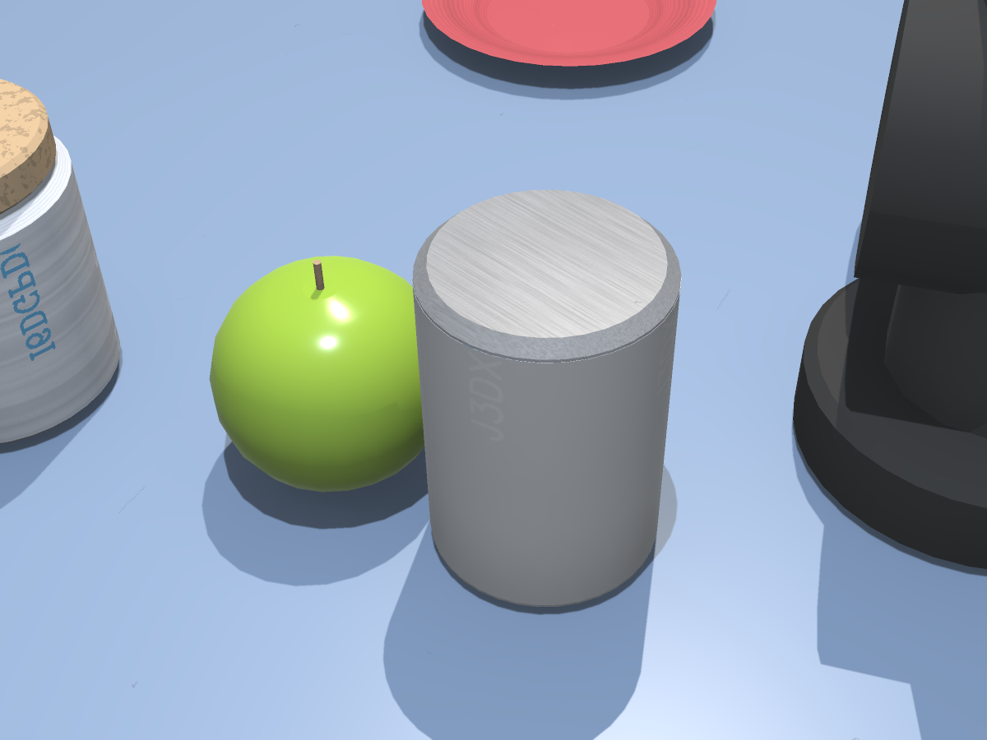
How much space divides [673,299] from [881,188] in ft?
0.208

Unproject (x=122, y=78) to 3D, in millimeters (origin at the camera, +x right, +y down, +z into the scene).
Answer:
(-182, -143, 662)

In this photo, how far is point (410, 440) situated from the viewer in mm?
428

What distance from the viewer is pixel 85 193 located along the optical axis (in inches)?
23.23

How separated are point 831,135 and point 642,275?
285 mm

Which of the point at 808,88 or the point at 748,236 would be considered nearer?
the point at 748,236

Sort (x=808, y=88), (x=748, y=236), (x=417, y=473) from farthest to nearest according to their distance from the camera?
(x=808, y=88) > (x=748, y=236) > (x=417, y=473)

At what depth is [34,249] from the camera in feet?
1.422

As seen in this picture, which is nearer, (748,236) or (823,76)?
(748,236)

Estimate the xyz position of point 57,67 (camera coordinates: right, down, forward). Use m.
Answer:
(-0.217, -0.150, 0.672)

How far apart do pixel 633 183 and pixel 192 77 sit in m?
0.229

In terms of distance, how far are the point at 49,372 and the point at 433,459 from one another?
14.9cm

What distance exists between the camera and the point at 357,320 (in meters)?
0.415

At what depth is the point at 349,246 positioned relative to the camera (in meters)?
0.559

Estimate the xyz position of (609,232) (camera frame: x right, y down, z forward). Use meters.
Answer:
(0.033, -0.039, 0.379)

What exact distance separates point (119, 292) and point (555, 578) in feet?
0.766

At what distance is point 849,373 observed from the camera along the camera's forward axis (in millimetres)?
445

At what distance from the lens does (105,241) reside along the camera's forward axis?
564 mm

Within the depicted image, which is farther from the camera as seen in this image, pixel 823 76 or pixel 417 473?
pixel 823 76

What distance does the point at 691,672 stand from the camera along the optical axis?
1.316 ft

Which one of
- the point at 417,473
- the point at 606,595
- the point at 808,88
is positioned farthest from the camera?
the point at 808,88

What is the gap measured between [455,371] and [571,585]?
8.7 cm

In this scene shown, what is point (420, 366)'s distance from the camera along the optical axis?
38.4cm
